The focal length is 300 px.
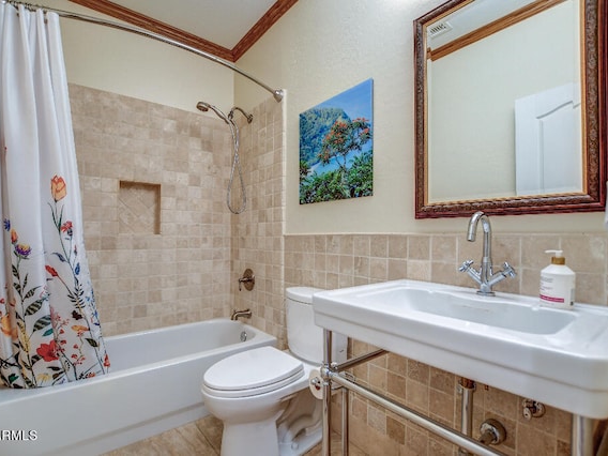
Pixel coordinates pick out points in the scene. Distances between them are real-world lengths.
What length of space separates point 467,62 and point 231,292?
87.4 inches

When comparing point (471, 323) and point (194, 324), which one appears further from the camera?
point (194, 324)

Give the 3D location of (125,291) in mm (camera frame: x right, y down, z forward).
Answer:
(-1248, 446, 2096)

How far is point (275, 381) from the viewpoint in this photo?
130cm

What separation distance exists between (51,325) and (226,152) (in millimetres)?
1694

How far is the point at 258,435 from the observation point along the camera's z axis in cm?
133

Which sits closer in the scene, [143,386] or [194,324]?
[143,386]

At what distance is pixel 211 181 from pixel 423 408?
2105mm

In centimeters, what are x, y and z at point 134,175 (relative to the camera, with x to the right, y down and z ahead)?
(-121, -38, 214)

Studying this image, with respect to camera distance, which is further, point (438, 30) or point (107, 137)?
point (107, 137)

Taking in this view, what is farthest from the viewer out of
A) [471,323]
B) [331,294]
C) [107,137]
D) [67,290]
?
[107,137]

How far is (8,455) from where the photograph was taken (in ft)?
4.07

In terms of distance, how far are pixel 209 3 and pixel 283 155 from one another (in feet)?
3.78

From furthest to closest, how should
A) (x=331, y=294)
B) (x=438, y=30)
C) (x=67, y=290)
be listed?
1. (x=67, y=290)
2. (x=438, y=30)
3. (x=331, y=294)

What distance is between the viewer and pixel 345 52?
1594 millimetres

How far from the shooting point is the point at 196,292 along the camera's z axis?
240 centimetres

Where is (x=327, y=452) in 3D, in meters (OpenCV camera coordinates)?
(0.08, 0.75, 1.02)

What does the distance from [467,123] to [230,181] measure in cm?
170

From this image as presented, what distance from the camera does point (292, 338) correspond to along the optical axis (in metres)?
1.67

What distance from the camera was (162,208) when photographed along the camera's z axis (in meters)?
2.24

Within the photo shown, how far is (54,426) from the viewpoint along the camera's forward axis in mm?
1329

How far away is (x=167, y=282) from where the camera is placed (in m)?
2.27

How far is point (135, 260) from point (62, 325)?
0.71 meters
